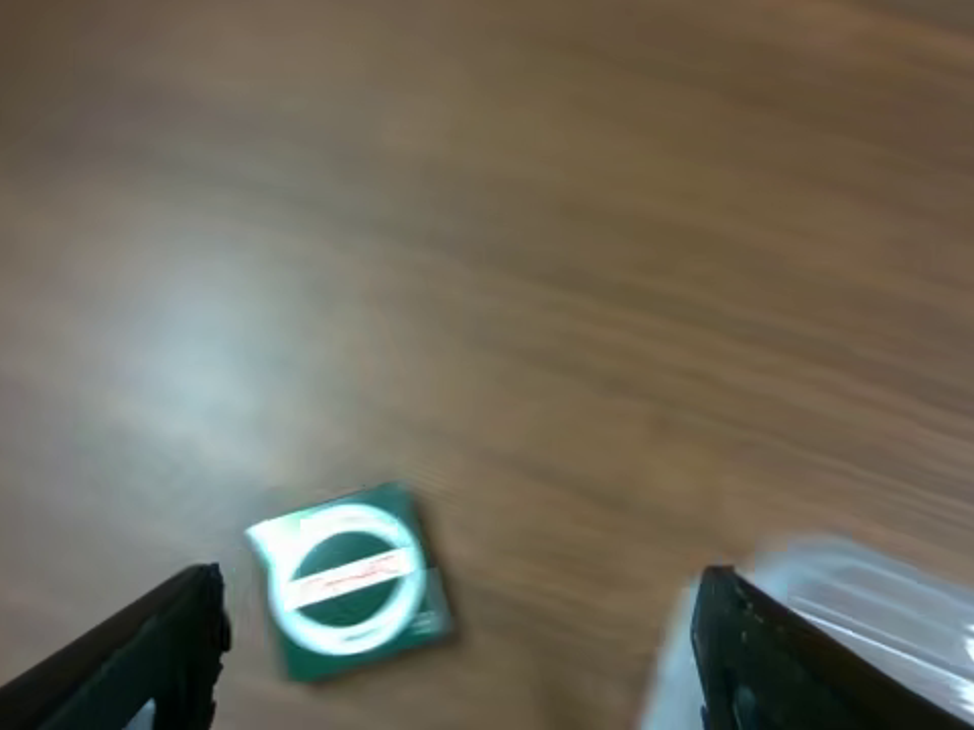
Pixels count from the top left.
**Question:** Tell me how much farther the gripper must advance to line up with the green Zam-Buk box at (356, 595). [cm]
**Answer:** 12.0

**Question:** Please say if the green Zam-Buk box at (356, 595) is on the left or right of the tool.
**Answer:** left

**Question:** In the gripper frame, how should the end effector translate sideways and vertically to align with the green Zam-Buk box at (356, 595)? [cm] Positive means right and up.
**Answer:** (-4.2, -12.1)

